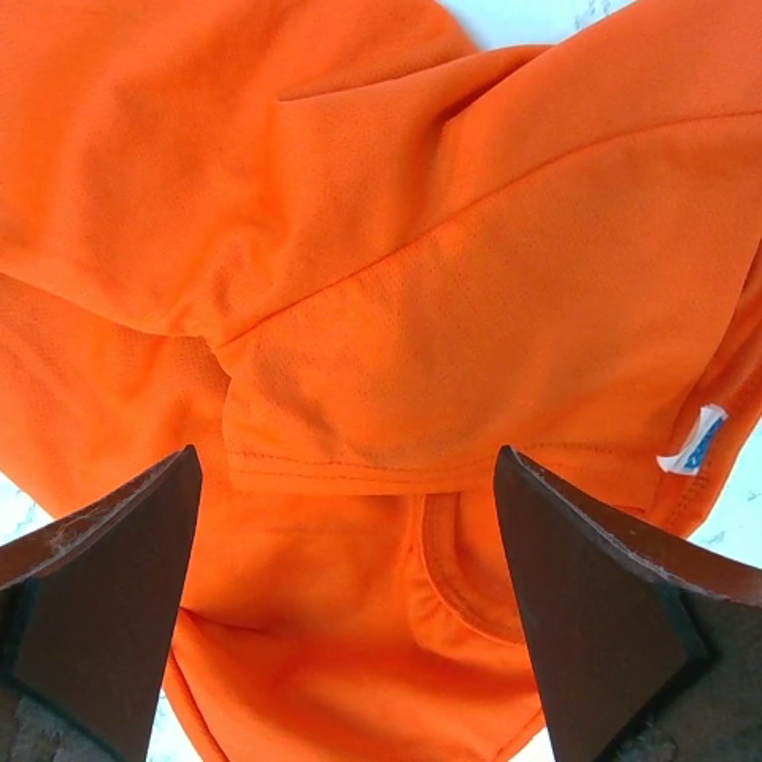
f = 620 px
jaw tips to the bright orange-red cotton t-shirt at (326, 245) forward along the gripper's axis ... 3 in
